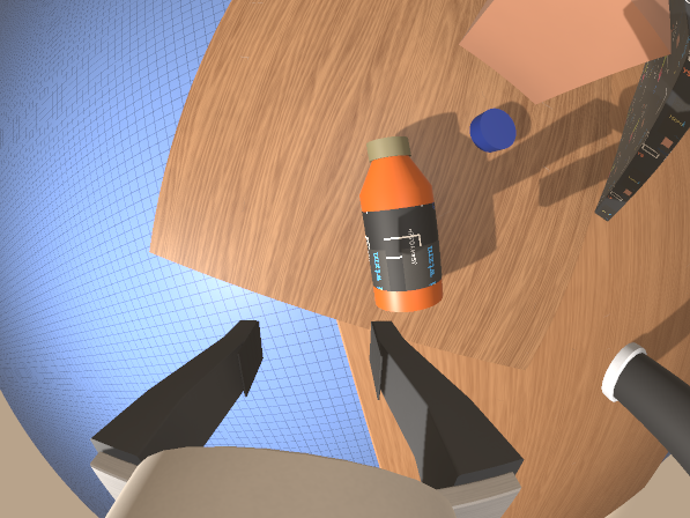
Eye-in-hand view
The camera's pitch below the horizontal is 78 deg.
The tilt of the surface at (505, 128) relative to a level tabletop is 0 deg.
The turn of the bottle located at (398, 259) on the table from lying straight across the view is 81 deg.
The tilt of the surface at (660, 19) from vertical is 90 deg.
